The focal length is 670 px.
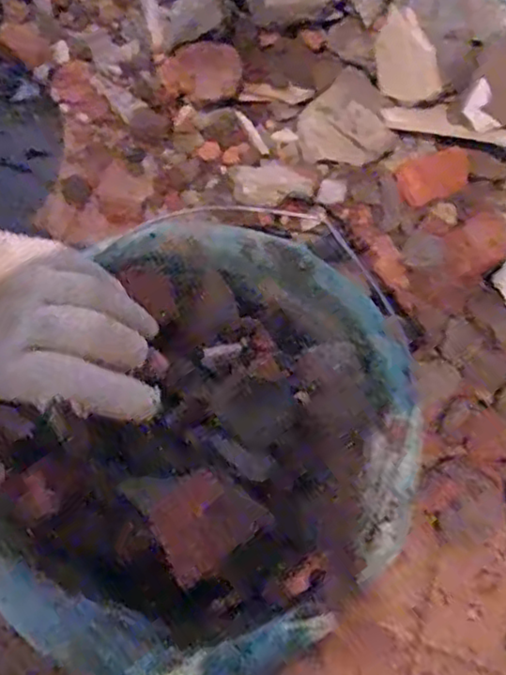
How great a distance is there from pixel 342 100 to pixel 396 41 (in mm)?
86

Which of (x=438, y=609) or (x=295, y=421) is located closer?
(x=295, y=421)

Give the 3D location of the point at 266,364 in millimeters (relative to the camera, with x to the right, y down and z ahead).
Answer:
(8, 17, 415)

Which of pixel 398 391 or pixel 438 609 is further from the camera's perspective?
pixel 438 609

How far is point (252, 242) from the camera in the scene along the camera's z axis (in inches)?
17.14

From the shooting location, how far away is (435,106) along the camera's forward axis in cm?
57.2

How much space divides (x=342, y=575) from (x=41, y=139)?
50.8cm

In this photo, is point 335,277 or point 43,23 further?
point 43,23

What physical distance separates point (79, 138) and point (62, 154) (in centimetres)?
2.3

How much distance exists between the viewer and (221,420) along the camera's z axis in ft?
1.318

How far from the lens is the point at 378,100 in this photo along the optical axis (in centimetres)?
60.6

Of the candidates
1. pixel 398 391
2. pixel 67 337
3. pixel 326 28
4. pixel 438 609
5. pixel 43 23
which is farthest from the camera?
pixel 43 23

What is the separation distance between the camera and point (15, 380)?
0.317 metres

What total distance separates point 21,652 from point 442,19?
1.892ft

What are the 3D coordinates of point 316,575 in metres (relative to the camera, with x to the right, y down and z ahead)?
(0.035, 0.129, 0.362)

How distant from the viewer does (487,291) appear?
1.804ft

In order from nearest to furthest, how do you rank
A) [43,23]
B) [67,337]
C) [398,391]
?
1. [67,337]
2. [398,391]
3. [43,23]

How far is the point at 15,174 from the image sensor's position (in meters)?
0.649

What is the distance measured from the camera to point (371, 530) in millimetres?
365

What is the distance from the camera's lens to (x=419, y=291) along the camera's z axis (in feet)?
1.877

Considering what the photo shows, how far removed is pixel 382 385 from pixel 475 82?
283mm

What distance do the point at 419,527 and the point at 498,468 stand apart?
81mm

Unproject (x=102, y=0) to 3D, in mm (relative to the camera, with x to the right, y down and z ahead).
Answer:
(-156, -351, 695)
